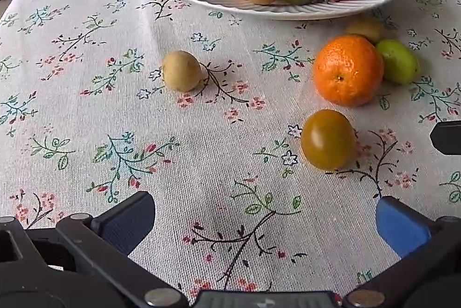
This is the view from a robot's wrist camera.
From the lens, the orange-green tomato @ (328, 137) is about 168 mm away.
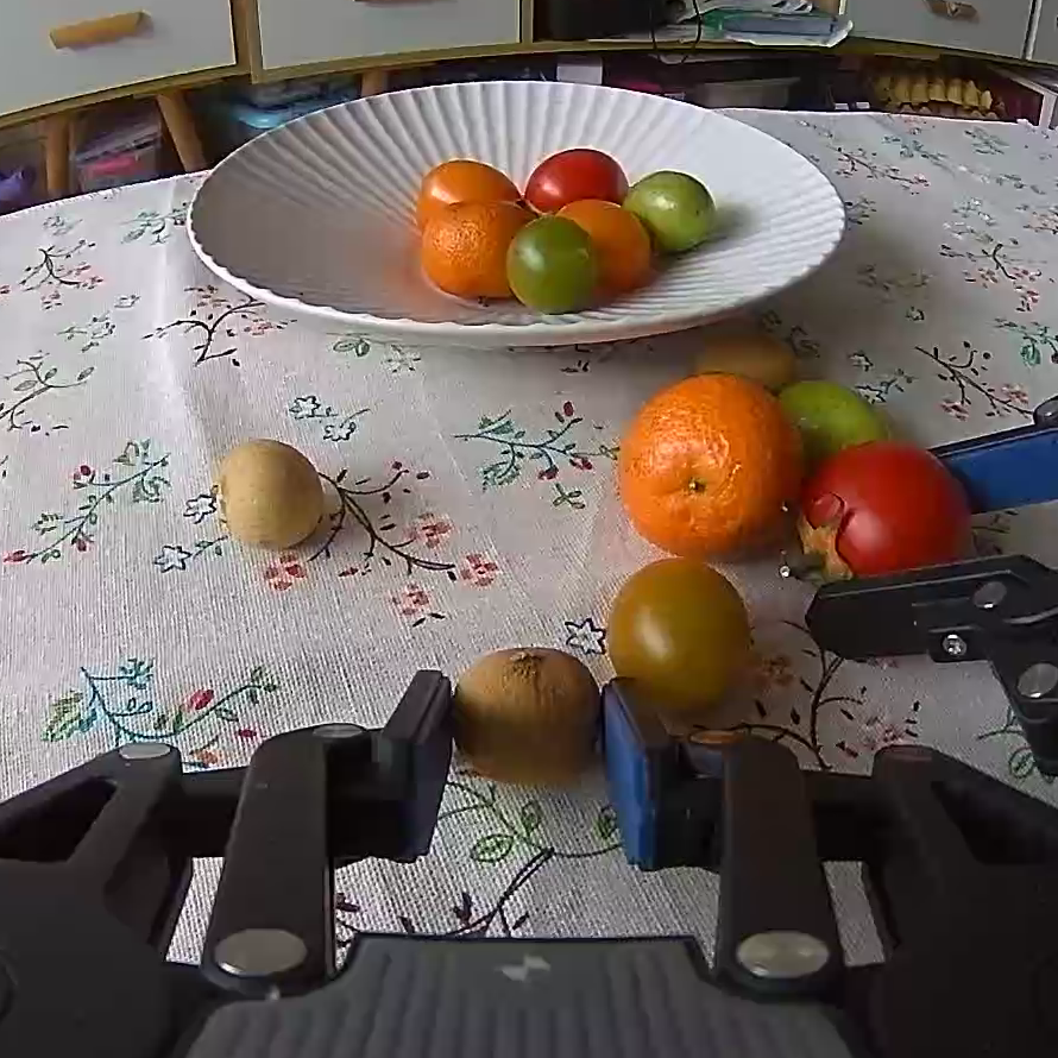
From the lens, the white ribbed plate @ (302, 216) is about 286 mm away.
